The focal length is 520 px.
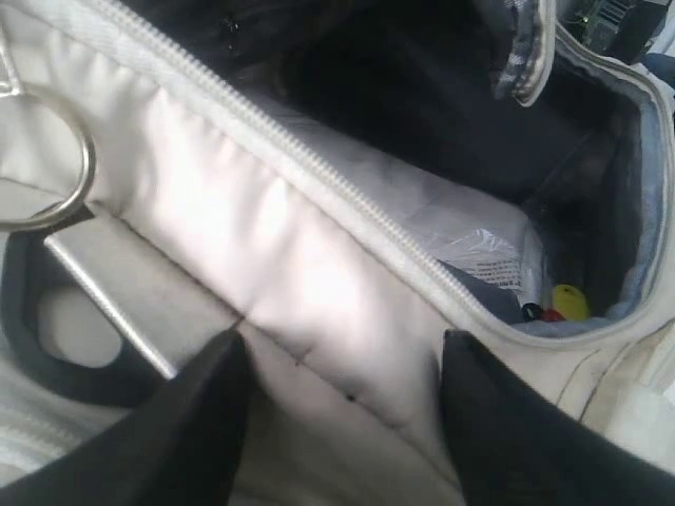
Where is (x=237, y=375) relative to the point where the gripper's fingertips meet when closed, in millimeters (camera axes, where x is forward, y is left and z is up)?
(-13, 22, 2)

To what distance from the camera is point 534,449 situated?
71mm

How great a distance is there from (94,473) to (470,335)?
75 mm

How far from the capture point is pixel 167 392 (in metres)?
0.088

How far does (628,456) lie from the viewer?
0.070m

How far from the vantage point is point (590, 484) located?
63 mm

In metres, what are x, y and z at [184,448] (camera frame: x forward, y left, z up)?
(0.076, 0.022, -0.032)

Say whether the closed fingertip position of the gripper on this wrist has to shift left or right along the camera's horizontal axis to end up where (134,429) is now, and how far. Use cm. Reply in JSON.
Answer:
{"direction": "left", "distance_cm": 3.1}

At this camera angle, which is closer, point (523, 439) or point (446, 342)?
point (523, 439)

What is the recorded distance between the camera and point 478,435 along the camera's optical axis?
9.2 centimetres

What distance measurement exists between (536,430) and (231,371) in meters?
0.056

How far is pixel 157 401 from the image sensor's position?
8.5 centimetres

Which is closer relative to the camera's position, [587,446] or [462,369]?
[587,446]

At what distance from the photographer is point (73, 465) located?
0.067m

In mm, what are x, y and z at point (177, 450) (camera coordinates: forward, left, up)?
(74, 22, -31)

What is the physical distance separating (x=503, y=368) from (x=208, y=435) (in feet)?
0.177

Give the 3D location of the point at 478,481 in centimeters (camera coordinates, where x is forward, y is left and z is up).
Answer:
(9.3, -2.5, -4.5)

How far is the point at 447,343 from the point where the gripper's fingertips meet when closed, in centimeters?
2.5

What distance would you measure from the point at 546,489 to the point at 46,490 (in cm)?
6.0

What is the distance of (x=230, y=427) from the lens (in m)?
0.102

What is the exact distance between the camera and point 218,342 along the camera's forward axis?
4.20 inches
